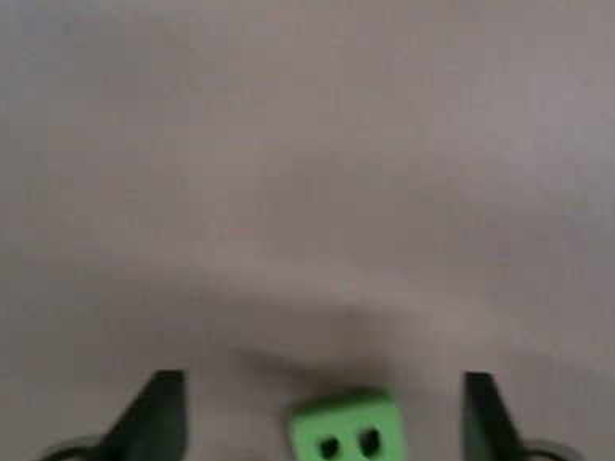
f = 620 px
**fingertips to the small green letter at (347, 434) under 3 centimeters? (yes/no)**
Yes.

